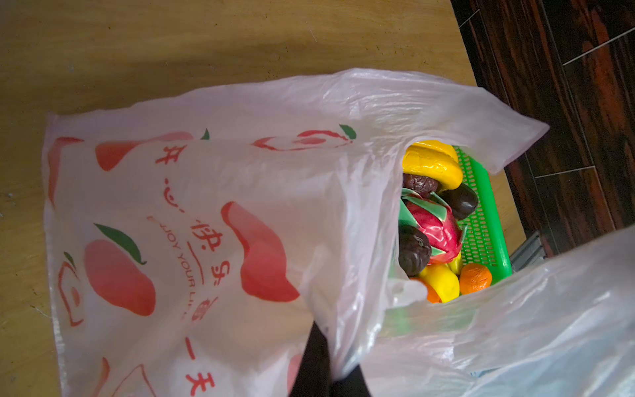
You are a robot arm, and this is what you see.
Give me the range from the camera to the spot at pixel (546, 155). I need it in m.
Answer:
0.563 m
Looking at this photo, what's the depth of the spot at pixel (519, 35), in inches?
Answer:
21.4 in
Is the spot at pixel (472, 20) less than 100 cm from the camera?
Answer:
Yes
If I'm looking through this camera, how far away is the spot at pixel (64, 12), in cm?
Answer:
24.5 cm
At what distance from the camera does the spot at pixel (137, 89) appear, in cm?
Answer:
26.4 cm
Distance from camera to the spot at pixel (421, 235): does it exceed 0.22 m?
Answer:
Yes
